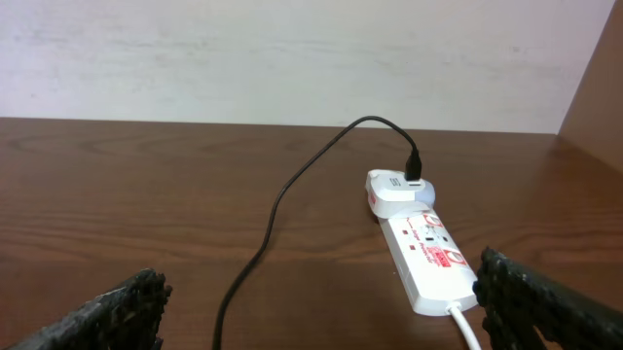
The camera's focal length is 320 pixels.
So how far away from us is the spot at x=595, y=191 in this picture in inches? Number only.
18.3

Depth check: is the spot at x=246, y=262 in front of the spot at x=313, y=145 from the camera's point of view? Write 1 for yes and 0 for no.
1

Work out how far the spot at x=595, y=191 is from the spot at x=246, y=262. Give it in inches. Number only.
20.3

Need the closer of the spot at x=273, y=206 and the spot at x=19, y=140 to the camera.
spot at x=273, y=206

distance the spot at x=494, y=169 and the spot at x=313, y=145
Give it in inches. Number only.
11.6

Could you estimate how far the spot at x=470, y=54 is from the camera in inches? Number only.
22.4

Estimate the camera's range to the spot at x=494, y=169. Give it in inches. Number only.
19.9

